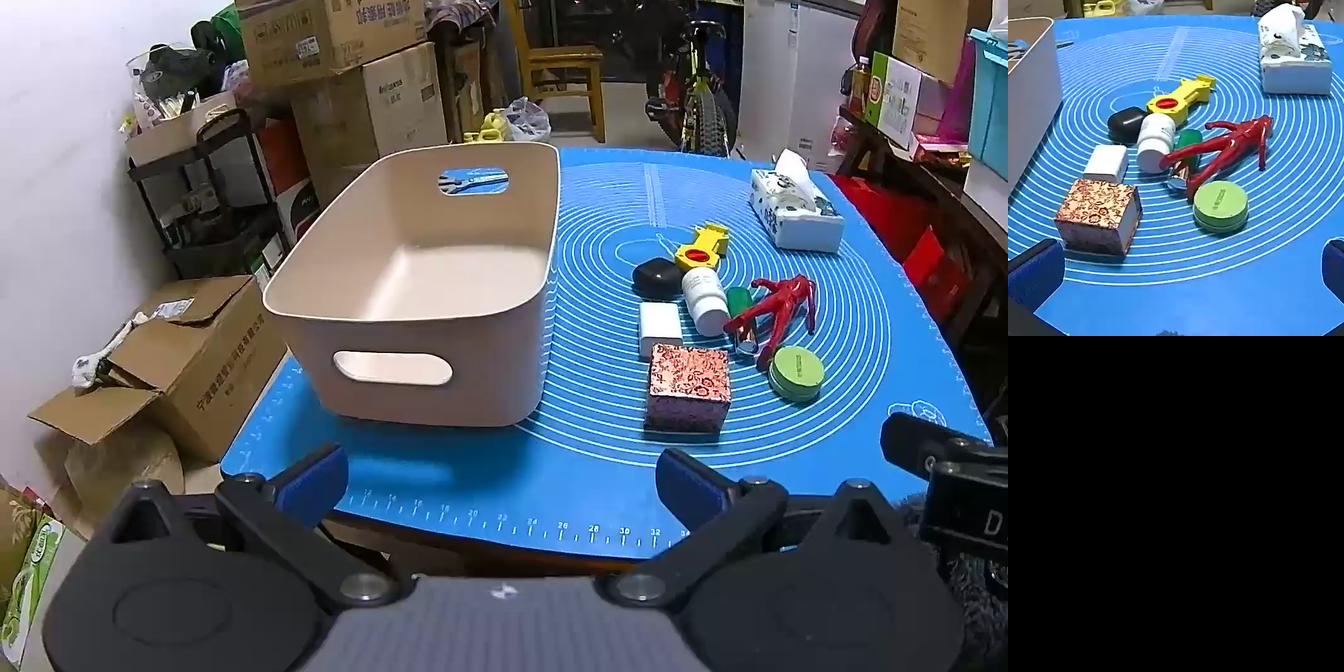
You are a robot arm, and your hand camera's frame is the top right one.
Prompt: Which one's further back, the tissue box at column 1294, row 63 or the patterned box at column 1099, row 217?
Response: The tissue box

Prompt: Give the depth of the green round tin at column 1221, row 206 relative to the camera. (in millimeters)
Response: Around 347mm

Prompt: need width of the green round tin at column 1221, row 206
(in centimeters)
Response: Around 4.8cm

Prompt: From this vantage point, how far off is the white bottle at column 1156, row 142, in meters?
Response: Around 0.400m

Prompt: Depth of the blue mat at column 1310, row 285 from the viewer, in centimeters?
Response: Around 29.9cm

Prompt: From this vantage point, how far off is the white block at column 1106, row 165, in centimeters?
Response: Around 39.2cm

